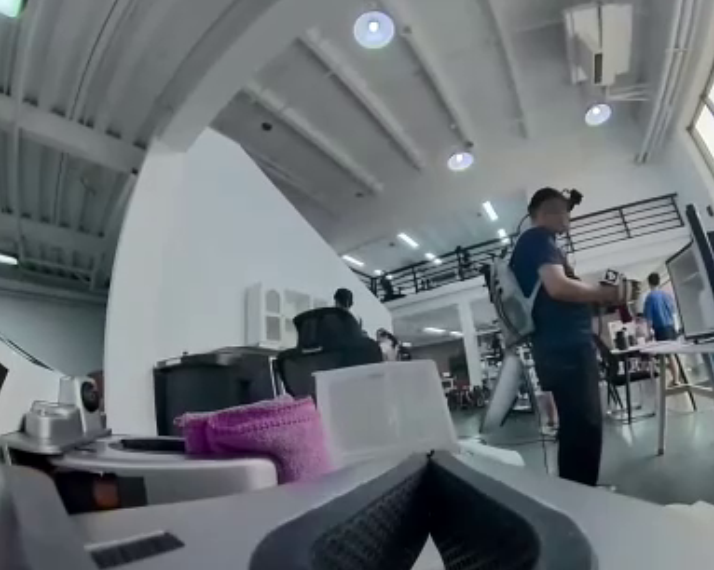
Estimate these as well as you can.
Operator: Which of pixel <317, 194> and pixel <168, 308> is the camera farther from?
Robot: pixel <317, 194>
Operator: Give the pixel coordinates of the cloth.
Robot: <252, 438>
